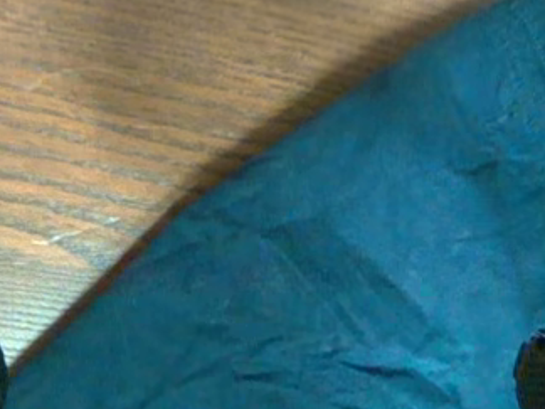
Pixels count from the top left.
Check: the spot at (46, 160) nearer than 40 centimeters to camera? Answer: Yes.
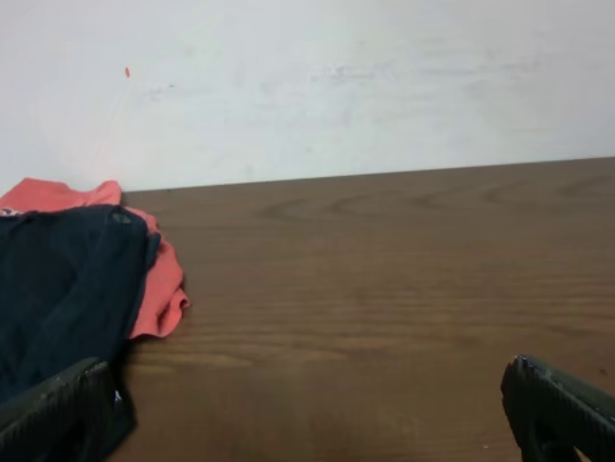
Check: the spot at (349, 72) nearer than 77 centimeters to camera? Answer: Yes.
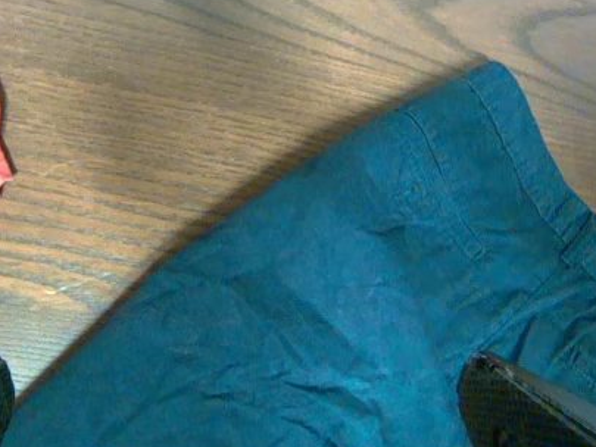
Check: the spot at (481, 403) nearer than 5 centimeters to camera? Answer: No.
